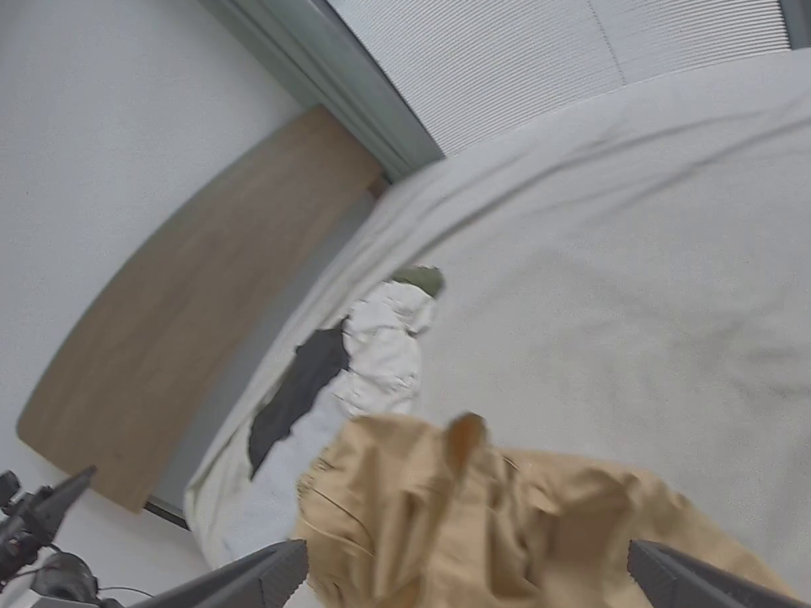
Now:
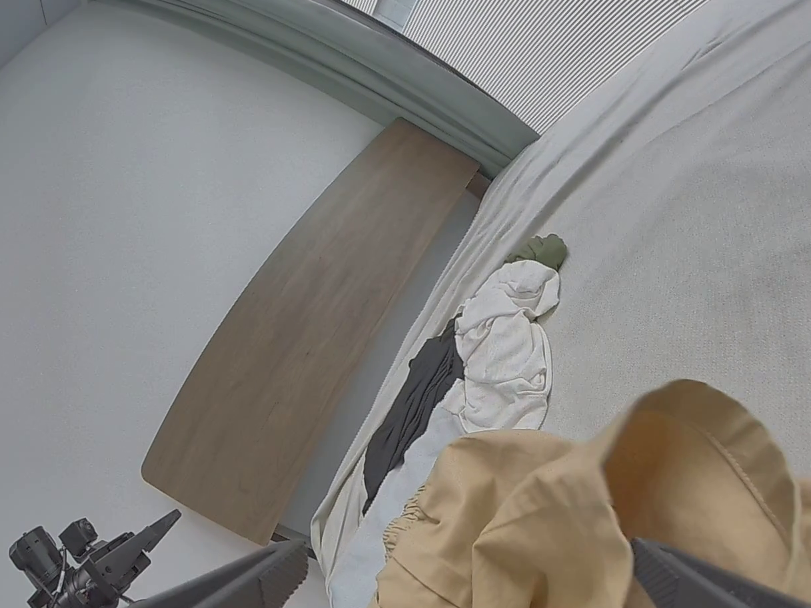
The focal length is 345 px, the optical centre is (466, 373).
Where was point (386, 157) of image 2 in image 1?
[299, 141]
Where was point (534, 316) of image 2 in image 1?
[411, 332]
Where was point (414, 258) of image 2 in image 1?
[306, 246]
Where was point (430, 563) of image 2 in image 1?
[339, 491]
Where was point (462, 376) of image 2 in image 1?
[347, 368]
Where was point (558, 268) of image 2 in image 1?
[434, 296]
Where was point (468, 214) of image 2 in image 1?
[362, 213]
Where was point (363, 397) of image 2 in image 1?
[240, 373]
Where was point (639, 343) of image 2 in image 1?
[479, 366]
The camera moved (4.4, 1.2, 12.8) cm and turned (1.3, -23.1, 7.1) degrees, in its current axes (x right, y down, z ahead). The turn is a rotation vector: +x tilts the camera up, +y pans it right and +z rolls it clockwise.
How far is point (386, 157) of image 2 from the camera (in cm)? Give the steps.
Match in image 1: (299, 141)
Lens distortion: too large to triangulate
Depth by eye ≈ 111.5 cm
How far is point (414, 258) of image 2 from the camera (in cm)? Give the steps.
Match in image 1: (306, 246)
Lens distortion: too large to triangulate
Depth by eye ≈ 108.5 cm
